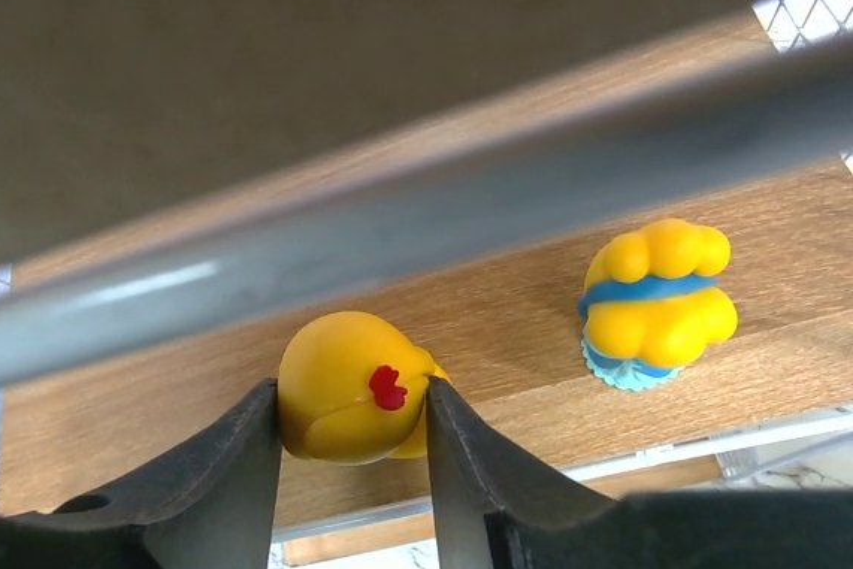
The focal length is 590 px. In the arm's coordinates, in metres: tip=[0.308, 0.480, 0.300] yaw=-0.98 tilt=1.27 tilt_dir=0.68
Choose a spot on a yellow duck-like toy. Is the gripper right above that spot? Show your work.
Yellow duck-like toy: pixel (353, 378)
Going straight down, the gripper lands at: (355, 391)
Error right in the picture ≈ 0.007 m
Error up in the picture ≈ -0.004 m
Picture right, in the arm's axes = (cos(yaw), sin(yaw)) = (cos(-0.98), sin(-0.98)) = (0.557, -0.830)
Picture up, in the arm's axes = (-sin(yaw), cos(yaw)) = (0.830, 0.557)
Move = error right * picture right + error up * picture up = 0.007 * (0.557, -0.830) + (-0.004) * (0.830, 0.557) = (0.001, -0.008) m
New position = tip + move = (0.308, 0.480) + (0.001, -0.008) = (0.309, 0.472) m
Length of the move = sqrt(0.001^2 + (-0.008)^2) = 0.008 m
Lined up (within 0.02 m)? 0.008 < 0.02, so yes
